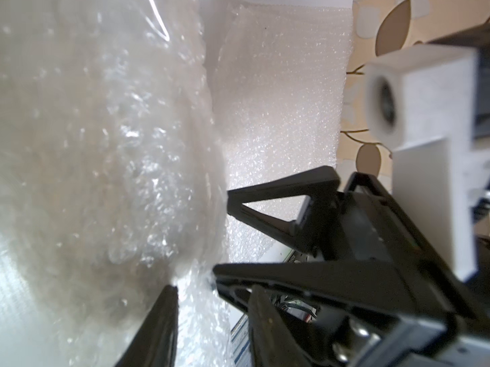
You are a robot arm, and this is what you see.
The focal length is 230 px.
Is the bubble wrap at column 279, row 79 left or right of the robot hand?

Right

Tell me the along-axis distance from the gripper's tips to the bubble wrap at column 279, row 79.

About 25 centimetres

